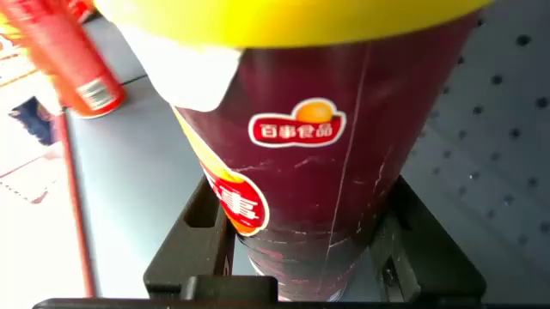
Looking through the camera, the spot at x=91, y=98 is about 33.0 centimetres away.
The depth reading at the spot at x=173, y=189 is 27.4 centimetres.
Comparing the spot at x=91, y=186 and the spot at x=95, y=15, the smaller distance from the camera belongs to the spot at x=91, y=186.
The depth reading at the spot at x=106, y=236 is 24.7 centimetres.
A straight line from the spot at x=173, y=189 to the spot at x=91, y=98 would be 16.3 centimetres long.
